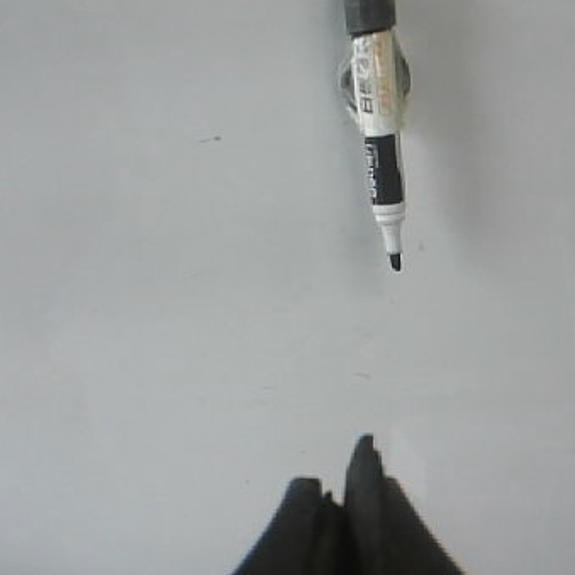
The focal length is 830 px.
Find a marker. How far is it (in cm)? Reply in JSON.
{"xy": [374, 19], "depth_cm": 32.0}
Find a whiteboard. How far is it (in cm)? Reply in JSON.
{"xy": [106, 307], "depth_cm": 38.7}
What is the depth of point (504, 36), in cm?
34.8
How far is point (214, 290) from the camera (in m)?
0.387
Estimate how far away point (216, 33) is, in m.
0.342
